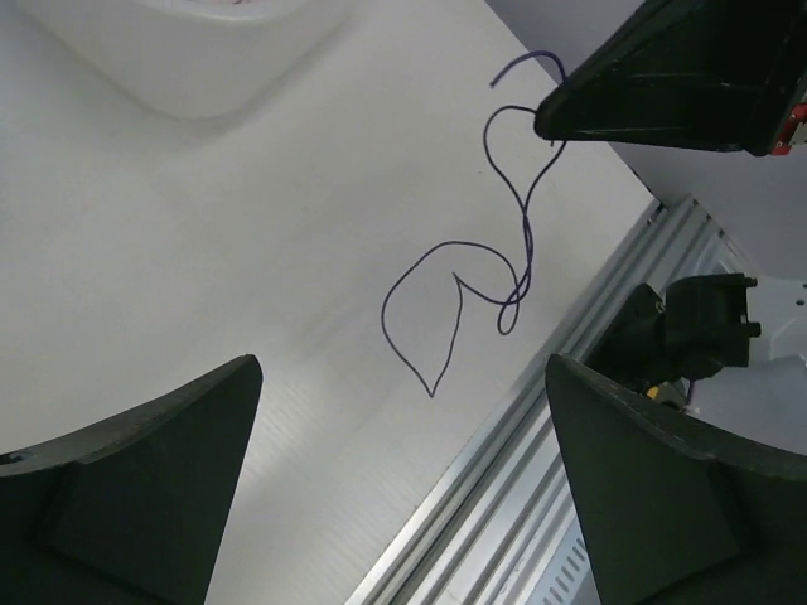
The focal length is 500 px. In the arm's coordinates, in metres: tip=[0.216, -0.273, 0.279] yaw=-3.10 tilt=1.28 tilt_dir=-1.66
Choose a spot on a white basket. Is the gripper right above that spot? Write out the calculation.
White basket: at (192, 57)
Spot straight below the gripper: (273, 447)
Error right in the picture ~ -0.095 m
Error up in the picture ~ 0.255 m
Picture right, in the arm's axes = (cos(yaw), sin(yaw)) = (cos(-3.10), sin(-3.10)) = (-0.999, -0.042)
Picture up, in the arm's axes = (-sin(yaw), cos(yaw)) = (0.042, -0.999)
Move = error right * picture right + error up * picture up = -0.095 * (-0.999, -0.042) + 0.255 * (0.042, -0.999) = (0.106, -0.251) m
New position = tip + move = (0.216, -0.273) + (0.106, -0.251) = (0.322, -0.524) m
Distance to move = sqrt(0.106**2 + (-0.251)**2) = 0.272 m
Lined up (within 0.02 m)? 0.272 >= 0.02, so no
